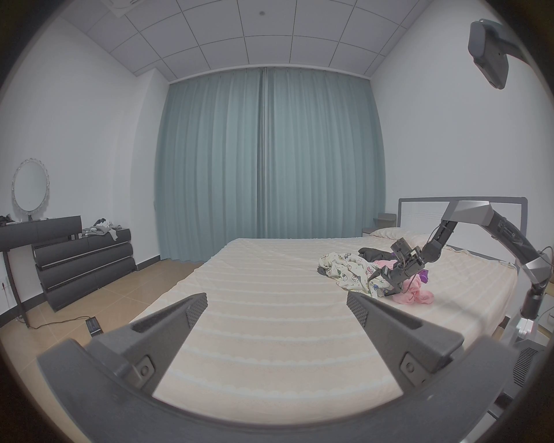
If I'm looking through this camera, how far away is the surface at [397, 298]? Measure in cm. Just the number.
Answer:
43
how far away is the surface at [245, 212] from the camera in this shot
Measure in cm. Just the number.
Answer:
186
Quick one: depth of the surface at [390, 267]? Measure in cm. Just the number.
Answer:
57
How far from the camera would you say the surface at [301, 172] is? Measure in cm. Just the number.
Answer:
180
what depth is the surface at [220, 114] at
Measure in cm. Just the number.
Answer:
171
What distance separates the surface at [387, 123] from the camera? Measure in cm. Just the number.
Answer:
157
Estimate depth: the surface at [172, 154]. Measure in cm. Just the number.
Answer:
176
